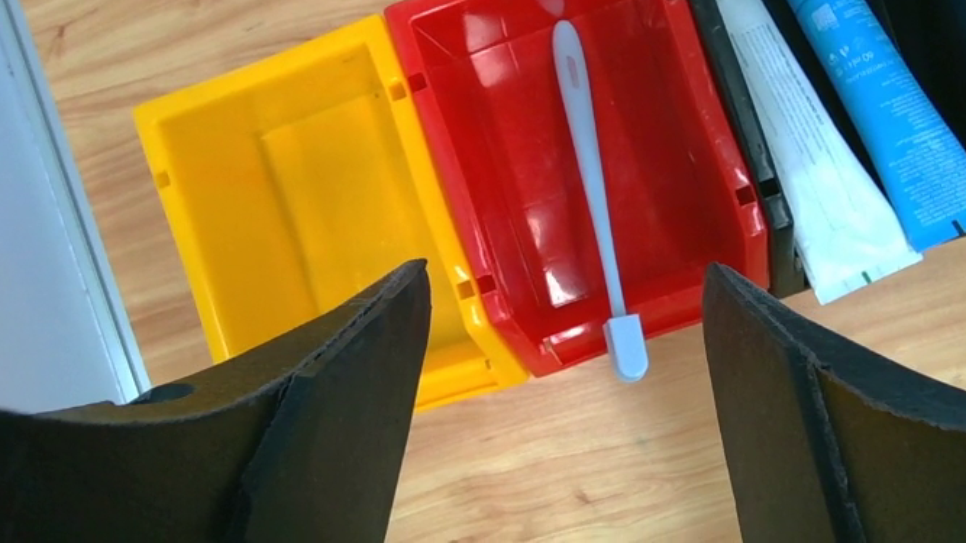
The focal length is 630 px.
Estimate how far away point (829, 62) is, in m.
0.291
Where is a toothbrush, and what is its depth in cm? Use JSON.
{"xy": [590, 173], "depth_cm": 30.3}
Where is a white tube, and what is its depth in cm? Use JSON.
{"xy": [800, 152], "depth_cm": 27.9}
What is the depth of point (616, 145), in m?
0.329
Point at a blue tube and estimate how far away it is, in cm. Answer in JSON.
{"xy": [887, 94], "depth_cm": 27.8}
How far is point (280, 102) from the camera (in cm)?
30.2
